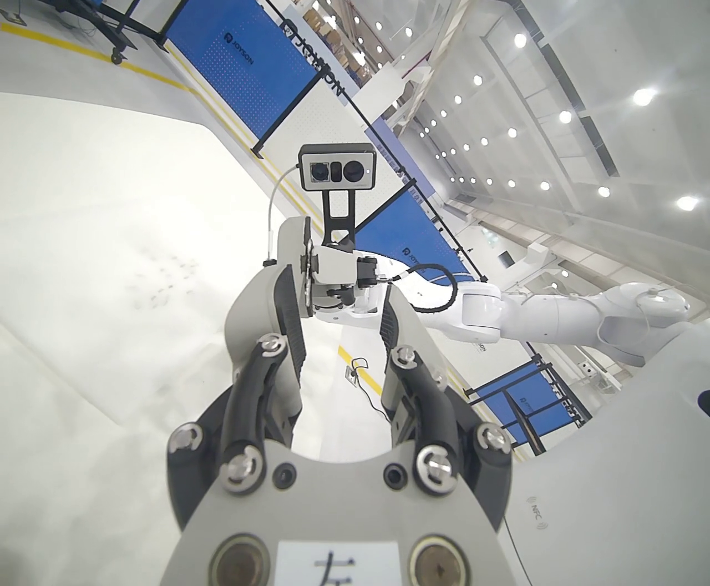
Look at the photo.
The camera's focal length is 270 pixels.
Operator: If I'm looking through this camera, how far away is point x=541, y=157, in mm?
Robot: 5621
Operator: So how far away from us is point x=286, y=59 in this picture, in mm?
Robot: 2509
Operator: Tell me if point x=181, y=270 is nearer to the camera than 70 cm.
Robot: yes
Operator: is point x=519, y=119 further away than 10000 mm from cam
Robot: no
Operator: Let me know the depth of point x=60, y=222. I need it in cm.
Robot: 24.4
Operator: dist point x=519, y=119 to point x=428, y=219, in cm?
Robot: 463.8
